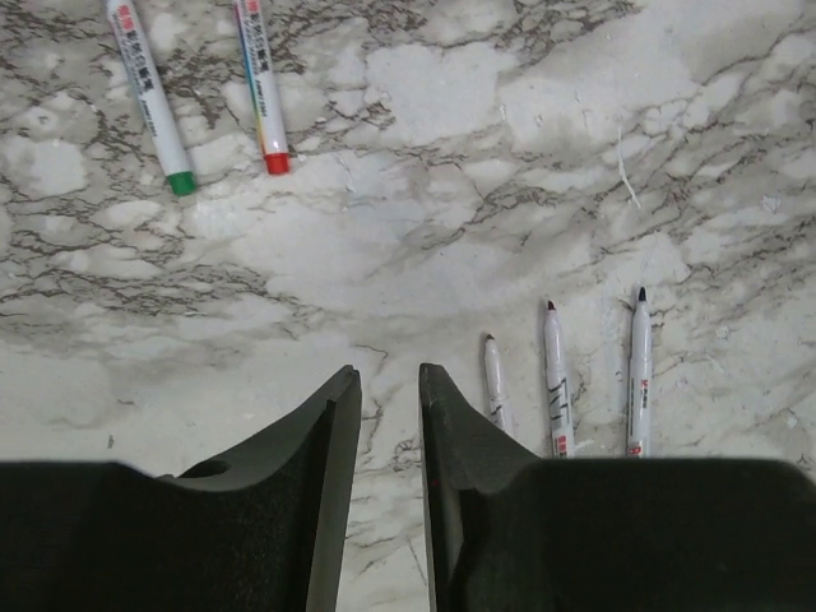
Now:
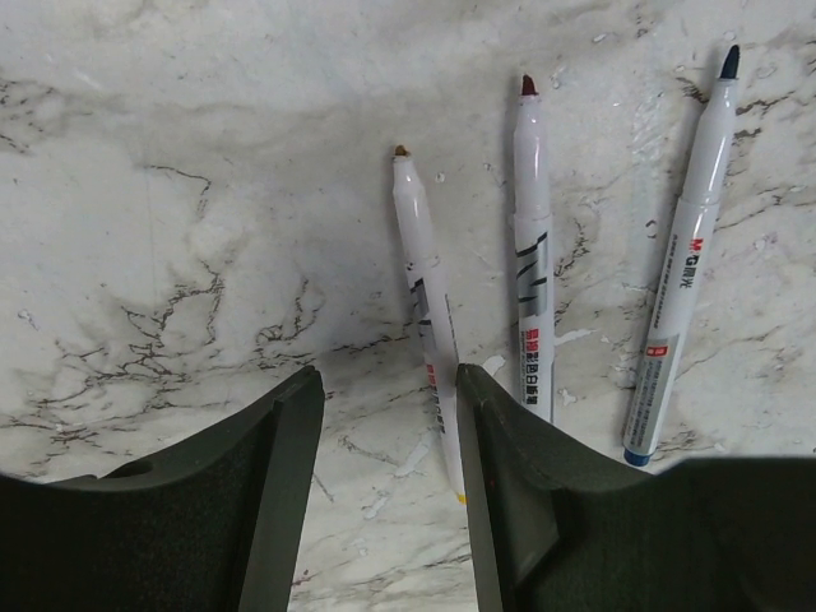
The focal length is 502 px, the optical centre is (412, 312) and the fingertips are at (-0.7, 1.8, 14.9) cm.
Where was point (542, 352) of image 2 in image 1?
[568, 452]
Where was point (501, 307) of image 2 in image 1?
[541, 425]
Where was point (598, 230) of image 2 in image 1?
[590, 377]
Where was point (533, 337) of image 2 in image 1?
[562, 441]
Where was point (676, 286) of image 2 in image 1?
[638, 408]
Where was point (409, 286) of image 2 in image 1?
[492, 410]
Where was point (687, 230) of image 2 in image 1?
[638, 375]
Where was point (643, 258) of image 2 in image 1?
[617, 393]
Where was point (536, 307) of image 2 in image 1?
[562, 423]
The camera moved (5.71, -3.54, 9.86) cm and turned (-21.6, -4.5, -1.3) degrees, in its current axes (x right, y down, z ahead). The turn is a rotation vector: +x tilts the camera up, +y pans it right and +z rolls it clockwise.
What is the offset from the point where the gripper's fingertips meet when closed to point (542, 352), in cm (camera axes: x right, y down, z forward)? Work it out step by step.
Same point in image 1: (568, 452)
Lens distortion: small
Corrected for the turn = (568, 452) rotated by (21.6, 4.5, 1.3) degrees = (606, 264)
Shift in y = 264 - 352 = -88 px
Pixels from centre = 264 - 312 = -48 px
Depth = (focal length * move down - pixels from centre * move ahead) / shift = (502 * (-3.54) - (-48) * 9.86) / (-88) = (-1777.08 - (-473.28)) / (-88) = -1303.8 / (-88) = 14.8 cm
Right of the camera = (x - centre x) * depth / focal length = (542 - 412) * 14.8 / 502 = 3.8 cm
Down from the camera = (y - centre y) * depth / focal length = (352 - 312) * 14.8 / 502 = 1.2 cm
Offset = (right, down, depth) - fingertips = (3.8, 1.2, 14.8) - (-0.7, 1.8, 14.9) = (4.5, -0.6, -0.1) cm
Would the fingertips close on that exact spot? maybe
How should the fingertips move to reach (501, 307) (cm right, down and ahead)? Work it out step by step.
Same point in image 1: (541, 425)
Lens distortion: small
Corrected for the turn = (541, 425) rotated by (21.6, 4.5, 1.3) degrees = (582, 237)
Shift in x = 582 - 501 = 81 px
Pixels from centre = 582 - 412 = 170 px
Depth = (focal length * move right - pixels from centre * move ahead) / shift = (502 * 5.71 - 170 * 9.86) / 81 = (2866.42 - 1676.2) / 81 = 1190.22 / 81 = 14.7 cm
Right of the camera = (x - centre x) * depth / focal length = (501 - 412) * 14.7 / 502 = 2.6 cm
Down from the camera = (y - centre y) * depth / focal length = (307 - 312) * 14.7 / 502 = -0.1 cm
Offset = (right, down, depth) - fingertips = (2.6, -0.1, 14.7) - (-0.7, 1.8, 14.9) = (3.3, -1.9, -0.2) cm
Would the fingertips close on that exact spot? maybe
